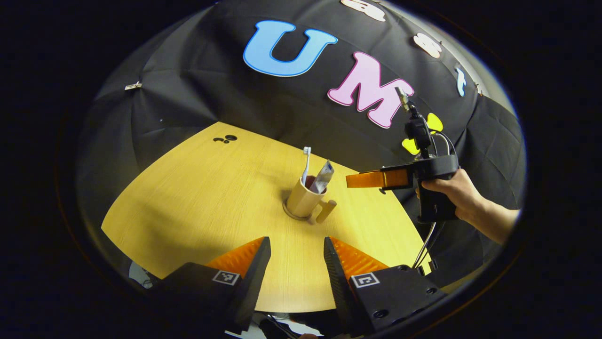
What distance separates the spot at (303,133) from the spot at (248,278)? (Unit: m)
0.675 m
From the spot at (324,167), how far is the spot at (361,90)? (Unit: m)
0.470 m
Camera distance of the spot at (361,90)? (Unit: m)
0.513 m
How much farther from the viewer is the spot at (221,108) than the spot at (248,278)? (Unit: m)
0.489 m
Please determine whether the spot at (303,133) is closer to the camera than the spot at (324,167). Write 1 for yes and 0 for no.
0
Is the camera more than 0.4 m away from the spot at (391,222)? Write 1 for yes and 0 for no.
1
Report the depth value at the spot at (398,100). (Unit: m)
0.528 m
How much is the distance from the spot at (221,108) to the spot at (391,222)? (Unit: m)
0.971 m
